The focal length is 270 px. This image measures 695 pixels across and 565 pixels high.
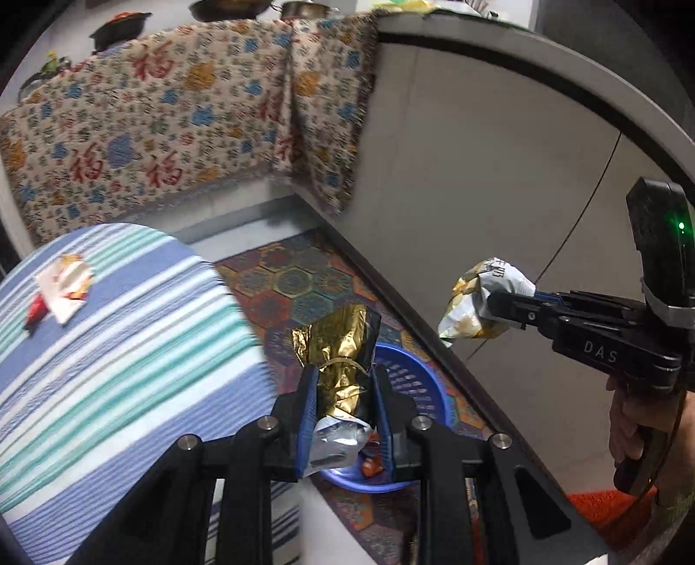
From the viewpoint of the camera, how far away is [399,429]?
0.075m

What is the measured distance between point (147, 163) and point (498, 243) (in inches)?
36.08

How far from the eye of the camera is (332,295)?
838 mm

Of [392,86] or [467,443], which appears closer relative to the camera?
[467,443]

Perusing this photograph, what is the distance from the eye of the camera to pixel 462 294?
0.173 meters

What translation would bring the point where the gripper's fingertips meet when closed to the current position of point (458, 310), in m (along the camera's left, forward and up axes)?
(-0.080, 0.041, 0.028)

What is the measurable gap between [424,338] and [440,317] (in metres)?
0.116

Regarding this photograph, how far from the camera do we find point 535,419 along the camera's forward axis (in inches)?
17.85

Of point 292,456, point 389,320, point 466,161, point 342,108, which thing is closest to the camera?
point 292,456

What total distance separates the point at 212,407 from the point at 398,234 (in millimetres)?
588

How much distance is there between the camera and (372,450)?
0.507 metres

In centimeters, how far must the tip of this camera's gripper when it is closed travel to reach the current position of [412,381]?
38.2

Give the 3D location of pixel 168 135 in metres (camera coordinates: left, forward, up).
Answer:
(0.500, 0.532, 0.472)

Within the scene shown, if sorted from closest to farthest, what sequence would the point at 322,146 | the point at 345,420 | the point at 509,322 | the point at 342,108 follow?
the point at 345,420, the point at 509,322, the point at 342,108, the point at 322,146

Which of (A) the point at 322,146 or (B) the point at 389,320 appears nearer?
(A) the point at 322,146

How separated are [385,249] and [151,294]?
1.967 ft

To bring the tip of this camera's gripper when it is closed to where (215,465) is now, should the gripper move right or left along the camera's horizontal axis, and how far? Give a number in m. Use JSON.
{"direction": "left", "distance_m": 0.036}

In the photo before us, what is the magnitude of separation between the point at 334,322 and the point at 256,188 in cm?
91.8

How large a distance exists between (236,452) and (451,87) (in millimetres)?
563

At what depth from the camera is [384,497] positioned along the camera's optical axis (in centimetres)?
49.4

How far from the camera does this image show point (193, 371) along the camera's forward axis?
177 mm

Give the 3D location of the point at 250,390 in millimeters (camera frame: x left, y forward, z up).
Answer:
(67, 179, -65)

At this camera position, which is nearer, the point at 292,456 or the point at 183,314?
the point at 292,456

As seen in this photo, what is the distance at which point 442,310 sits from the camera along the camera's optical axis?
61.8 centimetres

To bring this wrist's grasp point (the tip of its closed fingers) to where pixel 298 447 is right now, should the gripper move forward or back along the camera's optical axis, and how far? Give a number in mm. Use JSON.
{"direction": "back", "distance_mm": 62}

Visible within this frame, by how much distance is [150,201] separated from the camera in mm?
634

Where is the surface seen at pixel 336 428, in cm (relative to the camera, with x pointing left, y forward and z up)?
(0.2, 9.7, -5.0)
